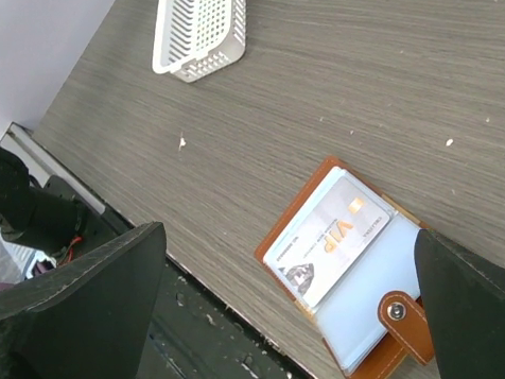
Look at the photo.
- If this photo were mirrored side-to-side, on which side of centre would the pale credit card at (340, 227) be: left or right?
- Left
- In an upside-down mirrored copy of this picture, flipped only top to bottom, which half holds the pale credit card at (340, 227): right or left?
- Right
- Which way does the card holder at (399, 319) travel if it's shoved inward, toward the photo's middle, left or right?
- Left
